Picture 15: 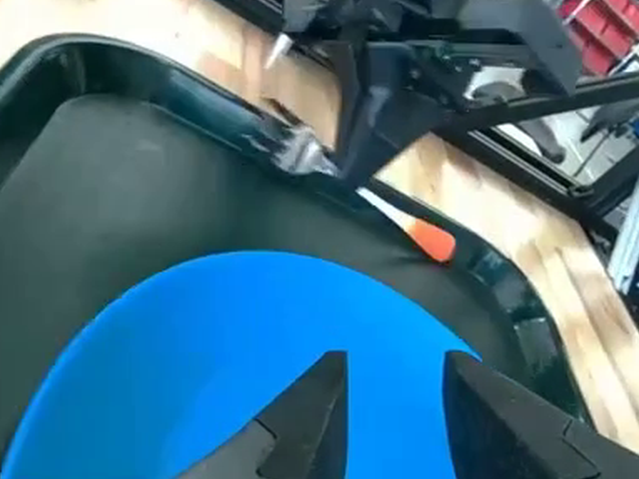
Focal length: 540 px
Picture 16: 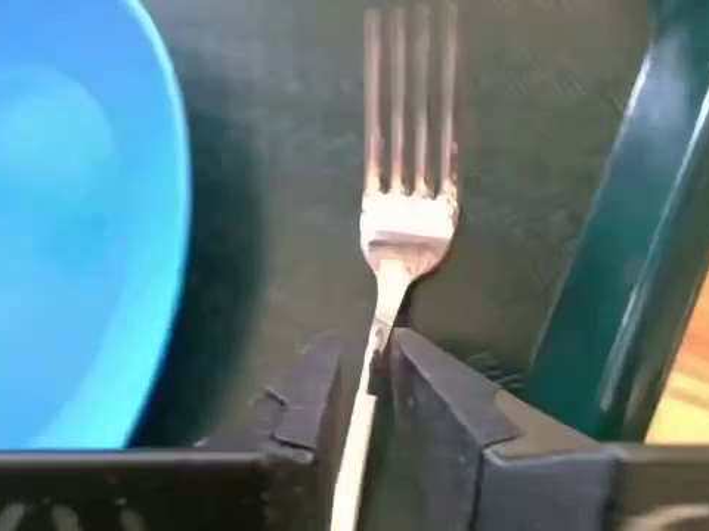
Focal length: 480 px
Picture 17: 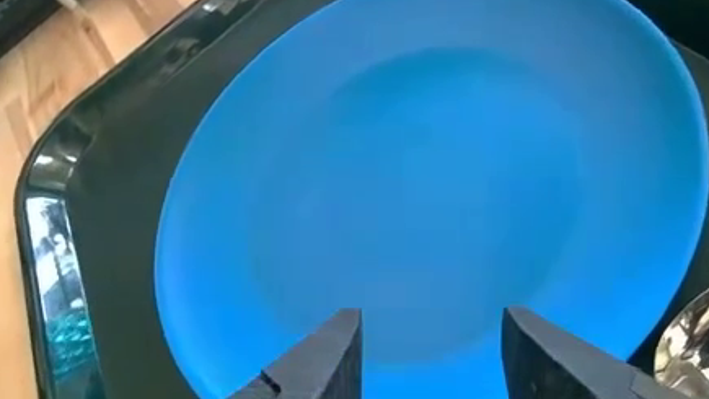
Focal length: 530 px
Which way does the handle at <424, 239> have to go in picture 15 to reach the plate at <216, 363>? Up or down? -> Down.
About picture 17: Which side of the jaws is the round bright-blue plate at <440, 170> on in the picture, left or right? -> Right.
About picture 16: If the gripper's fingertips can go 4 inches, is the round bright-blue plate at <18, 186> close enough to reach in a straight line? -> No.
